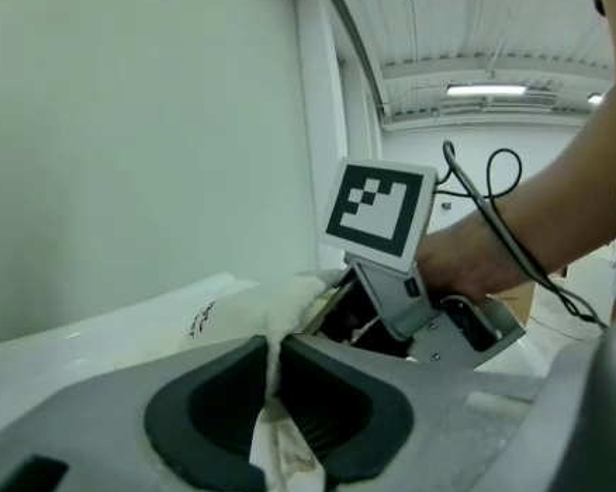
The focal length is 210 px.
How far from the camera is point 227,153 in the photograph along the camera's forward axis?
22.78 inches

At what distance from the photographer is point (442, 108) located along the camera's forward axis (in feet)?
10.370

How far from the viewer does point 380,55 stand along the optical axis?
2.128 metres

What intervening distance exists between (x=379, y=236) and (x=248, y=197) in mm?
625

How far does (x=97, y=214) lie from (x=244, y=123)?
1.812ft

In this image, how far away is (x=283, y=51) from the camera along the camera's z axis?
87.9cm

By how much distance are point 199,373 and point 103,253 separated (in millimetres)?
401

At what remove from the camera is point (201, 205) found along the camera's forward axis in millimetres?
504

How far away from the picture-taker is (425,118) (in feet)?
11.072

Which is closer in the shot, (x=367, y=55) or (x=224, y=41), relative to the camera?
(x=224, y=41)

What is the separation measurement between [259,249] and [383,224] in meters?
0.661

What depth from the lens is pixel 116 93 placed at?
0.261 metres

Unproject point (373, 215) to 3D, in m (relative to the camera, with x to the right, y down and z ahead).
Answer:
(0.040, -0.018, 0.127)

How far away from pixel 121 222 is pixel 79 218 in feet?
0.270

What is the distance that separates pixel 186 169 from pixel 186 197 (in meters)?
0.073

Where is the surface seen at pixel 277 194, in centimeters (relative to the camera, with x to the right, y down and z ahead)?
(-12.2, -21.2, 84.9)

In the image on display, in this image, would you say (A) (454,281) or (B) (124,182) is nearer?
(A) (454,281)

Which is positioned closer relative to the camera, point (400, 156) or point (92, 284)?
point (92, 284)

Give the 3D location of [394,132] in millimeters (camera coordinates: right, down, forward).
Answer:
(1809, -2250, 3922)

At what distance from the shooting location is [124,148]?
30.3cm

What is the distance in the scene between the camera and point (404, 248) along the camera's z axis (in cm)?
11.7

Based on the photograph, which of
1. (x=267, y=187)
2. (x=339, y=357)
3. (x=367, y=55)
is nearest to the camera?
(x=339, y=357)

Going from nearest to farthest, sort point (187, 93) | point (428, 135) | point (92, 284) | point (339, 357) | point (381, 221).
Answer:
point (339, 357) < point (381, 221) < point (92, 284) < point (187, 93) < point (428, 135)
